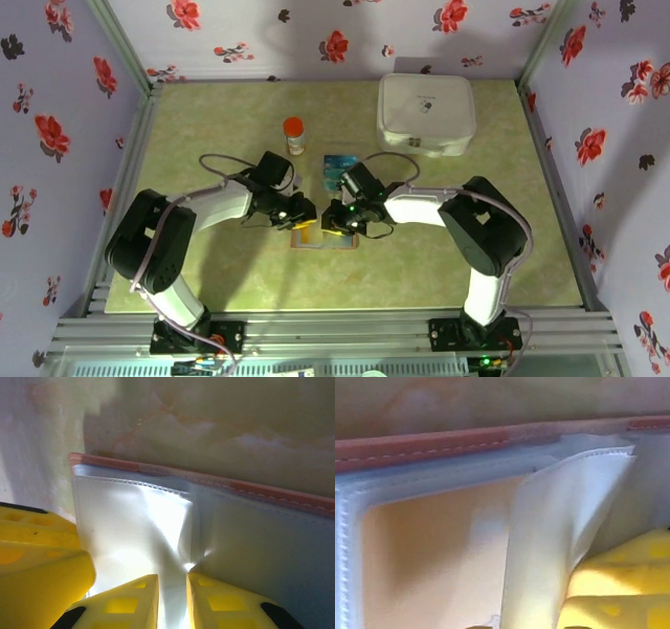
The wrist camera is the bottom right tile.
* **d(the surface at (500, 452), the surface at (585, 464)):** 2.3 cm
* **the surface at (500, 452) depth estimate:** 10.4 cm
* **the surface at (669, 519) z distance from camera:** 15.5 cm
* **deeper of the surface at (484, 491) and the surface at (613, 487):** the surface at (613, 487)
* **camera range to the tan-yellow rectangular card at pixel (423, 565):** 10.1 cm
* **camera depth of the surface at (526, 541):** 10.9 cm
